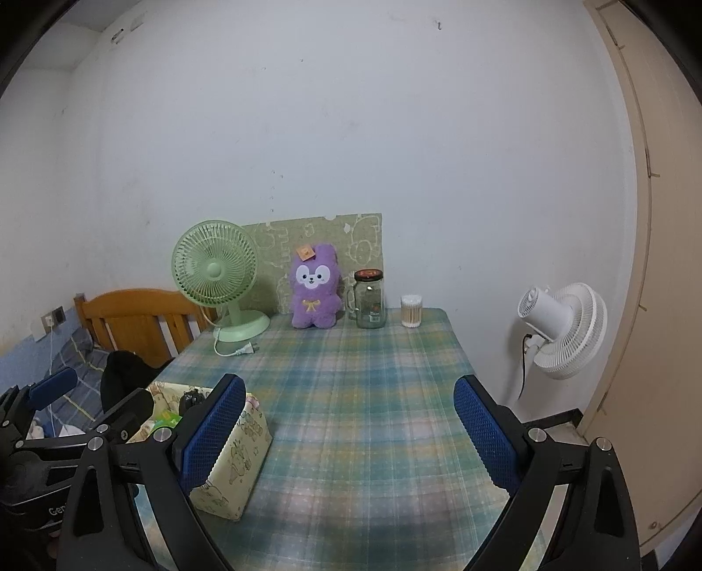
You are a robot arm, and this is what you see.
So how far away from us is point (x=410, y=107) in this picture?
Roughly 57.4 cm.

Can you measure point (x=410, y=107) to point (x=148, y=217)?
Around 90.0 cm.

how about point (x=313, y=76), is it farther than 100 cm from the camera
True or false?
false

